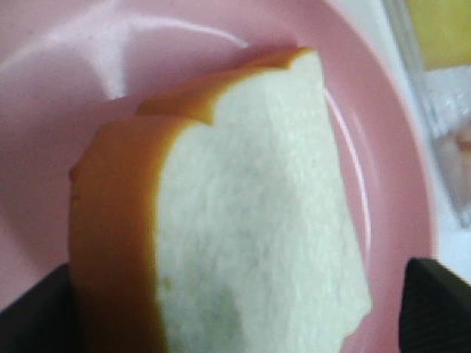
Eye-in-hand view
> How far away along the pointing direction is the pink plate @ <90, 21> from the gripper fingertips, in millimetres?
75
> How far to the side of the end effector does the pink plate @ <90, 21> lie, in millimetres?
47 left
